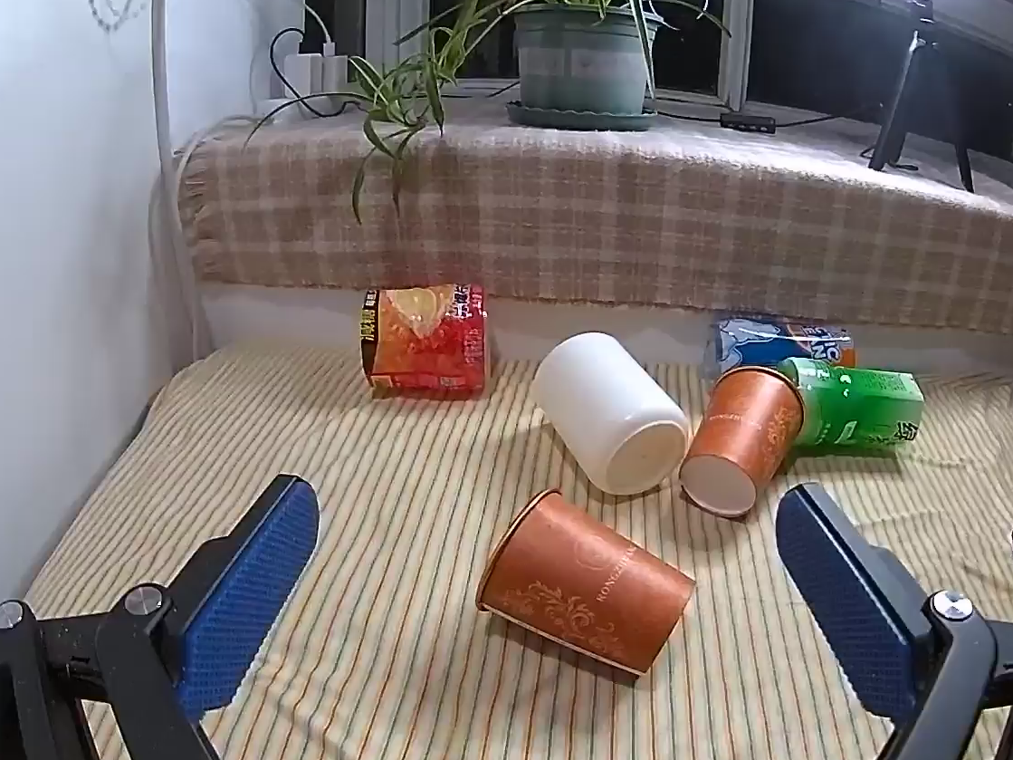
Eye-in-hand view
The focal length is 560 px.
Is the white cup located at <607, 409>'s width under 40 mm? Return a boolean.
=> False
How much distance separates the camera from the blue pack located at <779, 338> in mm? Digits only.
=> 427
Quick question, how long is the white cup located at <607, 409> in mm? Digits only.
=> 115
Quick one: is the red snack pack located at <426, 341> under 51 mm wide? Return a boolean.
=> False
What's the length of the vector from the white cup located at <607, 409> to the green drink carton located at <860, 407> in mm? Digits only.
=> 199
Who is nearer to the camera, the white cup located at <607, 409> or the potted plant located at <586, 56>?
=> white cup
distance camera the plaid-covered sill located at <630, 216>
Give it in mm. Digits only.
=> 431
